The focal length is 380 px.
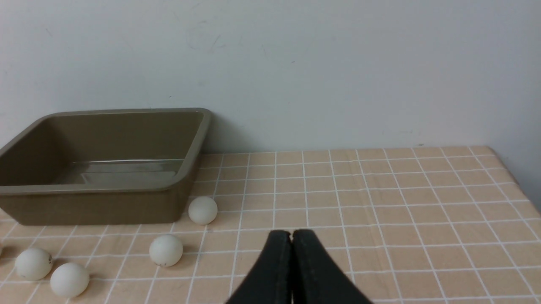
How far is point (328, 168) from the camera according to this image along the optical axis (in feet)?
2.10

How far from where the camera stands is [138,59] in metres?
0.62

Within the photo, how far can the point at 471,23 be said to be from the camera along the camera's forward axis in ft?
1.84

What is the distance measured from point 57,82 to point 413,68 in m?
0.59

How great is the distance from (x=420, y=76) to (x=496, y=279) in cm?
32.0

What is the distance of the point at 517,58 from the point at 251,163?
448 mm

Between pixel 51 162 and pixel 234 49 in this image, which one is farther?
pixel 51 162

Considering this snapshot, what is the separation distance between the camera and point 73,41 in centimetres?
60.9

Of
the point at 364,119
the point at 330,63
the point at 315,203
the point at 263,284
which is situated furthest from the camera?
the point at 364,119

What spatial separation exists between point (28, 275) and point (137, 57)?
0.35m

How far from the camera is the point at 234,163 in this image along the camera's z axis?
26.44 inches

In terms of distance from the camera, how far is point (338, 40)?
584mm

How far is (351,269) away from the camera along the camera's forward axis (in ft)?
1.50

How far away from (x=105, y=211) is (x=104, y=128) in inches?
7.87

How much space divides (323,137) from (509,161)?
33.0 cm

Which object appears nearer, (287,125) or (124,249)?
(124,249)

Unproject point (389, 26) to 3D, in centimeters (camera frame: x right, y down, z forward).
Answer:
(16.4, -19.5, 56.8)

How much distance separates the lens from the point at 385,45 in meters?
0.58

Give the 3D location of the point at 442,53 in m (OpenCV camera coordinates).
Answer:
(0.249, -0.161, 0.587)

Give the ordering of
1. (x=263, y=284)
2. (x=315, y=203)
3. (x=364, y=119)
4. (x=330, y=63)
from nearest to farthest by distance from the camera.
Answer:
(x=263, y=284) → (x=315, y=203) → (x=330, y=63) → (x=364, y=119)

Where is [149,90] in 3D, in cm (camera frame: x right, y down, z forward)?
(-21.8, -11.6, 65.0)

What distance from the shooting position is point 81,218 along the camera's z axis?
1.775 ft
